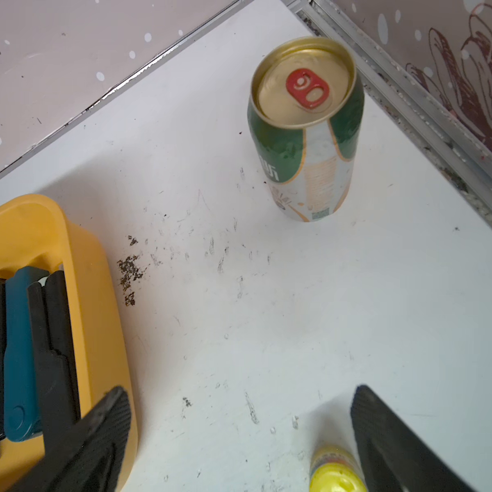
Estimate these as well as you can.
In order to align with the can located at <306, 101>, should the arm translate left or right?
Right.
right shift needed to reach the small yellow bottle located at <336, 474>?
Yes.
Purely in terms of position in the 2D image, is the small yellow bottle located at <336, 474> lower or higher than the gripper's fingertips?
Lower.
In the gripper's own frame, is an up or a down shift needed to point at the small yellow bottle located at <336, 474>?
Down.
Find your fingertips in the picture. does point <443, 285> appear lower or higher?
Higher.
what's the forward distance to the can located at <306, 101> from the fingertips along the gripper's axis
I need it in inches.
3.7 in.
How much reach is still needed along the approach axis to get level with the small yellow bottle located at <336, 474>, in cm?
2.6 cm.
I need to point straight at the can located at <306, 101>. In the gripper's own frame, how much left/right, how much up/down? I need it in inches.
Right 1.3 in / up 3.3 in.
